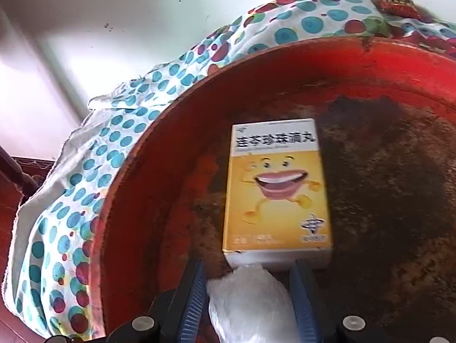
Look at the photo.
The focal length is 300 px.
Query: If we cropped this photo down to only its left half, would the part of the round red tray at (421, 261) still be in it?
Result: no
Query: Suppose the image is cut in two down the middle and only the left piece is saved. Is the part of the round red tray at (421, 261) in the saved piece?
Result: no
